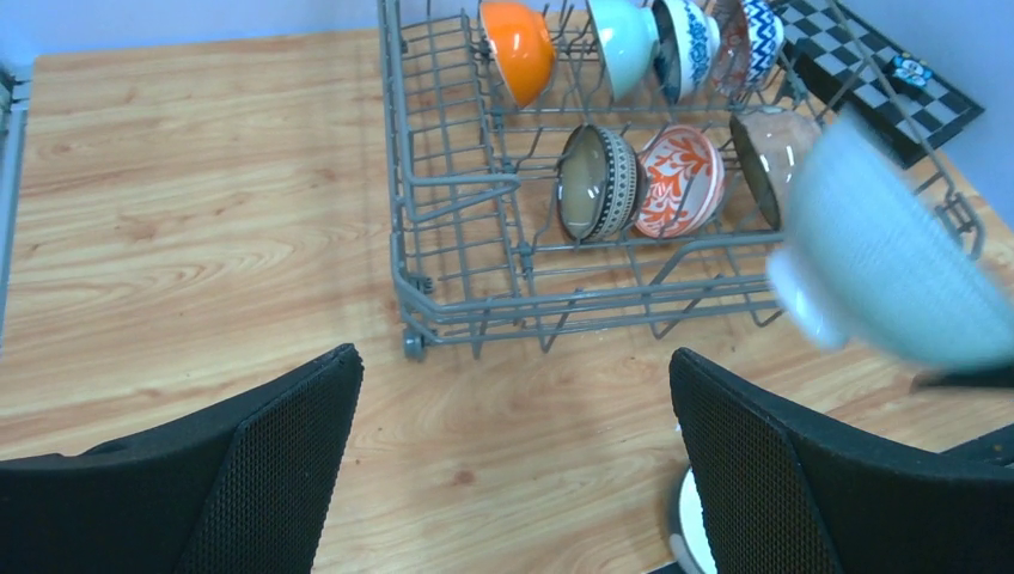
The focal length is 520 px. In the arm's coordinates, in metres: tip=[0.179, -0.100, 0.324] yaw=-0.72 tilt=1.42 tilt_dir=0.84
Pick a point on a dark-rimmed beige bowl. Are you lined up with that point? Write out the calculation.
Dark-rimmed beige bowl: pixel (599, 182)
Spot straight below the gripper: (466, 513)
Gap right in the picture ≈ 0.096 m
Gap up in the picture ≈ 0.269 m
Picture right, in the arm's axes = (cos(yaw), sin(yaw)) = (cos(-0.72), sin(-0.72)) = (0.752, -0.659)
Picture up, in the arm's axes = (-sin(yaw), cos(yaw)) = (0.659, 0.752)
Move = gap right × picture right + gap up × picture up = 0.096 × (0.752, -0.659) + 0.269 × (0.659, 0.752) = (0.249, 0.139) m
Goal = tip + move = (0.179, -0.100) + (0.249, 0.139) = (0.428, 0.039) m
Length of the move = √(0.249² + 0.139²) = 0.285 m
Lined up (within 0.02 m)? 0.285 ≥ 0.02, so no
